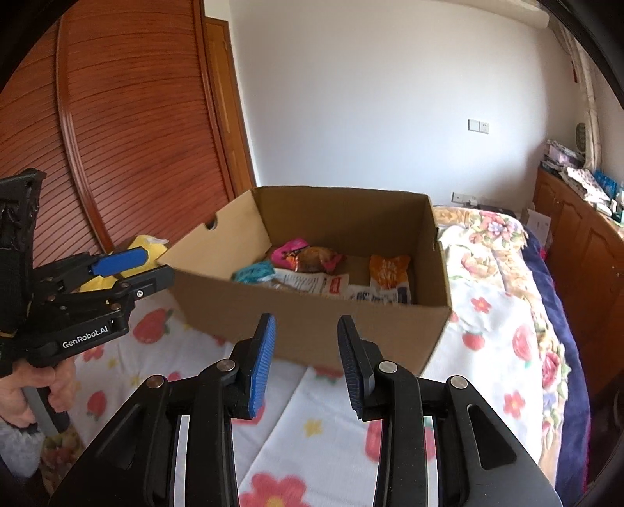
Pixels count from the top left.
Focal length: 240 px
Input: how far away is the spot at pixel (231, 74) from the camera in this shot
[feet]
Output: 5 feet
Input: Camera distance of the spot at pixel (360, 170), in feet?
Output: 6 feet
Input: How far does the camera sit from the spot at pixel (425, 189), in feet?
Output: 5 feet
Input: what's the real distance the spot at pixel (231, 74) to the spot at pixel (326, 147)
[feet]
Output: 4 feet
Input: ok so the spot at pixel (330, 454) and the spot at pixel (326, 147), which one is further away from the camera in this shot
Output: The spot at pixel (326, 147)
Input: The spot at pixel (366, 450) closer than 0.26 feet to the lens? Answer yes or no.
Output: No
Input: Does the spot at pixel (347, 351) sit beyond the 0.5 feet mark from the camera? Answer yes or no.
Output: No
